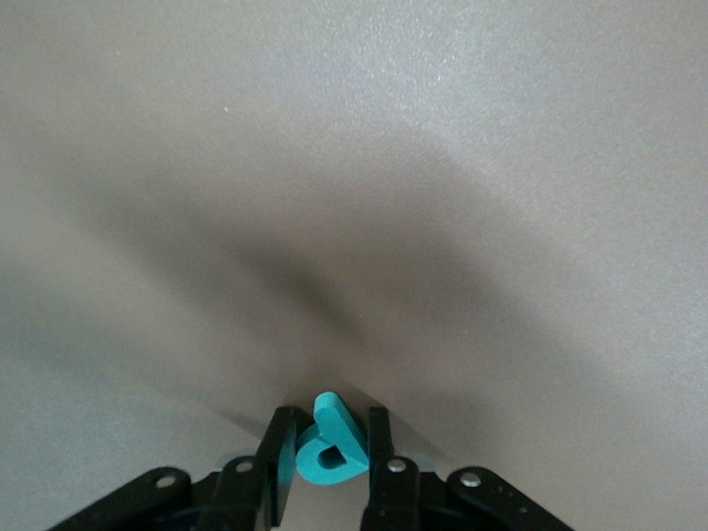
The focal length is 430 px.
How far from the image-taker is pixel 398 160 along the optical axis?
0.428ft

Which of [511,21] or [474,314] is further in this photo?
[474,314]

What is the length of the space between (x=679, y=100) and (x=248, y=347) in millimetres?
154

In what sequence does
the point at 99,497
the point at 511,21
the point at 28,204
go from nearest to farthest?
1. the point at 511,21
2. the point at 28,204
3. the point at 99,497

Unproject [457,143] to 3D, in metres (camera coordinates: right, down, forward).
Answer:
(0.030, -0.038, 0.128)

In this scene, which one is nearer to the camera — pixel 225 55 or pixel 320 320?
pixel 225 55

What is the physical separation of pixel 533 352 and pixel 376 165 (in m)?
0.082

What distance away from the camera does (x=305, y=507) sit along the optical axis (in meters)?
0.169

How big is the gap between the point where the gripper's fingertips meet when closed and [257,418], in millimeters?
28

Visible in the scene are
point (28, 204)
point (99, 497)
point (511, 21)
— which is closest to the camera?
point (511, 21)

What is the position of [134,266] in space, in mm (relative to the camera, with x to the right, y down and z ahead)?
(-75, -1, 144)

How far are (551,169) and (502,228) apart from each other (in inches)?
0.88

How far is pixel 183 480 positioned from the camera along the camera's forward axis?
0.109 metres

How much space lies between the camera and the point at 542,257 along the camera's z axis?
13.6 cm

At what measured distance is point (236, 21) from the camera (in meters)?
0.122

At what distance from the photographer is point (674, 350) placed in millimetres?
143

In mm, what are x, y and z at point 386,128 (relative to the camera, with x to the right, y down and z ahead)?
(9, -42, 128)

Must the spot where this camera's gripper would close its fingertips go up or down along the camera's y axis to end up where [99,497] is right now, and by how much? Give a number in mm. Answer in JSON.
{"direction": "down", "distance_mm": 30}

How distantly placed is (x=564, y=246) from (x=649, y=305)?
0.119 ft

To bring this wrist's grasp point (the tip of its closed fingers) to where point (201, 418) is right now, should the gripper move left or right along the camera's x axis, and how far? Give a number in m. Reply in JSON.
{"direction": "left", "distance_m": 0.048}

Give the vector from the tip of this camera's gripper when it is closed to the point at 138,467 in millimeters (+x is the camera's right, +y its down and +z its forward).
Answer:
(-76, 15, 3)

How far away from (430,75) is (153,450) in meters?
0.166

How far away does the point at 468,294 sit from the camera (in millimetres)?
141

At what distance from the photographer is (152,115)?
13.0 cm

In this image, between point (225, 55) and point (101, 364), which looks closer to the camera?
point (225, 55)

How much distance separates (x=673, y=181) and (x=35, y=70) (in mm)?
195

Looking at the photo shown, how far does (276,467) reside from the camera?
12.5 centimetres
